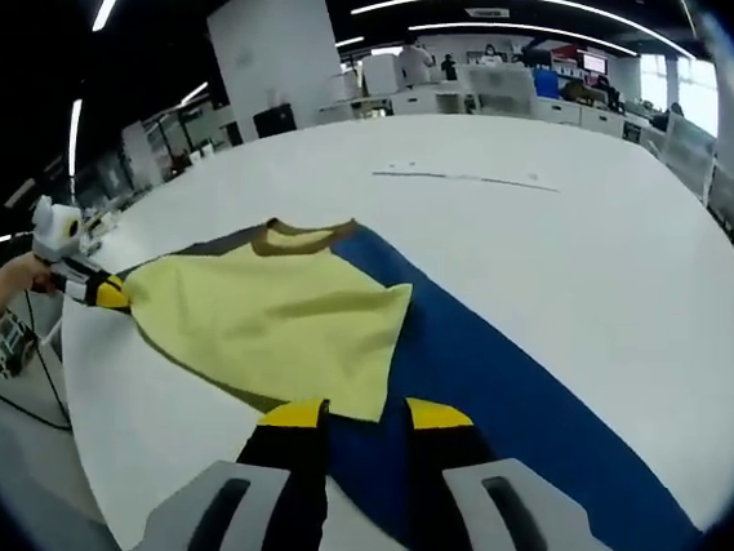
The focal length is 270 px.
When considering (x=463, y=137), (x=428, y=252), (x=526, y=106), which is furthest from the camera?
(x=526, y=106)

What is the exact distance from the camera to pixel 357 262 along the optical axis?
0.811ft

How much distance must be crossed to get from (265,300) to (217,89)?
3.73m

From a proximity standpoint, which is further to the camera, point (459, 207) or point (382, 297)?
point (459, 207)

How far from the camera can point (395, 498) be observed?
10.0 cm

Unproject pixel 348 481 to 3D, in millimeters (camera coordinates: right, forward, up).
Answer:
(-9, 112, -107)

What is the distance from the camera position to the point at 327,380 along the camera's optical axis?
0.15 metres

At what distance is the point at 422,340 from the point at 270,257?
19.1cm

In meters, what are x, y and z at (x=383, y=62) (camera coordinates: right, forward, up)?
(0.144, 1.817, 1.829)

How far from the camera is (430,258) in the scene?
9.41 inches

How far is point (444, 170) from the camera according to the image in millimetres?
389

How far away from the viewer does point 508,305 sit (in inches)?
7.13

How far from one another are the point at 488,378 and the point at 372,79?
251.5cm

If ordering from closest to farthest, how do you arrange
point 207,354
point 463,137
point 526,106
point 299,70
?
point 207,354 → point 463,137 → point 526,106 → point 299,70

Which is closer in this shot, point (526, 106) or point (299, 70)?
point (526, 106)

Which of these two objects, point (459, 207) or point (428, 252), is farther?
point (459, 207)

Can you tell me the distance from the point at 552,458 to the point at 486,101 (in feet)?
6.17

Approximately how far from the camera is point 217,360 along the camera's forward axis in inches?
7.22

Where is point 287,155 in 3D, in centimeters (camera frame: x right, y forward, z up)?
(-22.3, 69.1, 33.7)

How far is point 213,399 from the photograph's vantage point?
165mm

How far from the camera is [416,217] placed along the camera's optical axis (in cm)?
29.8

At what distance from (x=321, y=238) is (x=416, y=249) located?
0.10m

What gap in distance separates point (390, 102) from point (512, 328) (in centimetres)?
234.4
